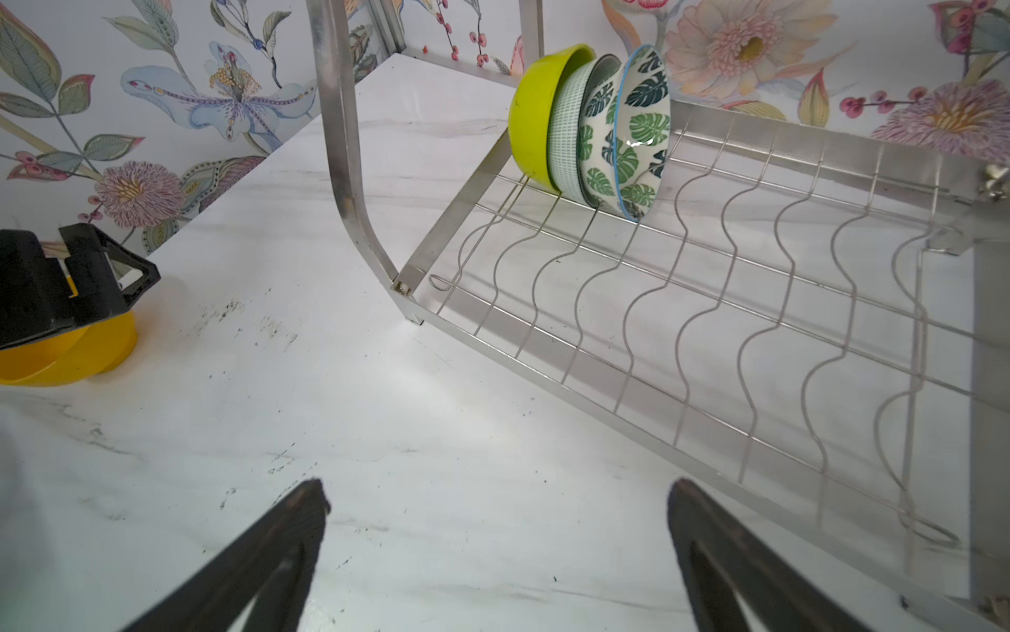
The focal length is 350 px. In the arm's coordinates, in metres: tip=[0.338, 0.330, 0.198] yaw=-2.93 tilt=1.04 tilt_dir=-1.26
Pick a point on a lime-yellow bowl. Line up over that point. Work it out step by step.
Lime-yellow bowl: at (548, 71)
Spot straight below the gripper: (529, 526)
Gap right in the picture ~ 0.042 m
Gap up in the picture ~ 0.280 m
Picture right, in the arm's axes = (cos(yaw), sin(yaw)) = (cos(-2.93), sin(-2.93)) = (-0.978, -0.210)
Picture up, in the arm's axes = (-sin(yaw), cos(yaw)) = (0.210, -0.978)
Move = gap right * picture right + gap up * picture up = 0.042 * (-0.978, -0.210) + 0.280 * (0.210, -0.978) = (0.018, -0.283) m
New position = tip + move = (0.338, 0.330) + (0.018, -0.283) = (0.356, 0.047) m
Length of the move = sqrt(0.018**2 + (-0.283)**2) = 0.284 m
Lined up before the move (within 0.02 m)? 0.284 >= 0.02, so no
